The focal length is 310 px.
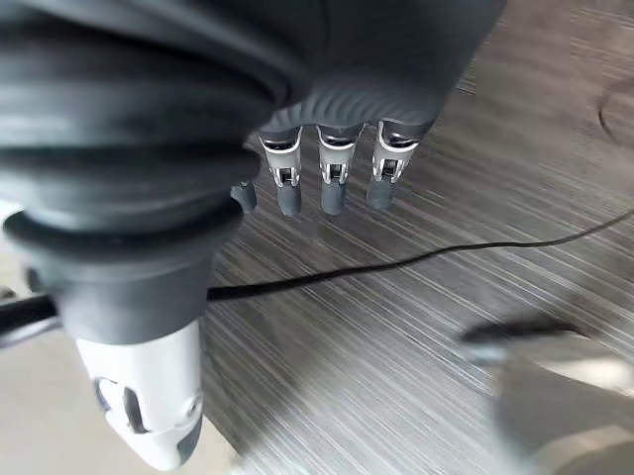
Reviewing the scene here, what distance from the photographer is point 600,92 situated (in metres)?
0.54

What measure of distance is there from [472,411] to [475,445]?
69 millimetres

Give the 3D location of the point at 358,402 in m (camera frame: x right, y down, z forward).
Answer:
(0.133, 0.351, 0.740)

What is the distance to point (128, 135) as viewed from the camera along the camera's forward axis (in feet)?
0.15

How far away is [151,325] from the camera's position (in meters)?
0.06

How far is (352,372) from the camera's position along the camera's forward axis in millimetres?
746

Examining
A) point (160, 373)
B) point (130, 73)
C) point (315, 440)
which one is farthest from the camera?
point (315, 440)

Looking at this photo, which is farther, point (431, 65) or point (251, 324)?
point (251, 324)

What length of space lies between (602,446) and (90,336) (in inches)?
15.02

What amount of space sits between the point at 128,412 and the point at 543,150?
2.403 feet

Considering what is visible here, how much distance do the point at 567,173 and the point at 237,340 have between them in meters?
0.84

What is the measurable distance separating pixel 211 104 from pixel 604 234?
720mm

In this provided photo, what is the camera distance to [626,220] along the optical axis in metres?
0.52

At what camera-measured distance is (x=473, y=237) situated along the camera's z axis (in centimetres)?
62.5

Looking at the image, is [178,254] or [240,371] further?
[240,371]

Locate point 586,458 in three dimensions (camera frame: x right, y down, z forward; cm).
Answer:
(23.9, 17.2, 25.6)

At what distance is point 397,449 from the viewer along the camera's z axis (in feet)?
2.29

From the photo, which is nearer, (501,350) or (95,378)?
(95,378)

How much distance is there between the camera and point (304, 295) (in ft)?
2.63

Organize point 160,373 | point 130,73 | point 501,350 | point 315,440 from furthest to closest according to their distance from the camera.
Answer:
1. point 315,440
2. point 501,350
3. point 160,373
4. point 130,73

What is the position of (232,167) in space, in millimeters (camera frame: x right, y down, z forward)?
(-14, -17, 63)

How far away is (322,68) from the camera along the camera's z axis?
0.07m

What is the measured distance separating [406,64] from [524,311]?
0.66m
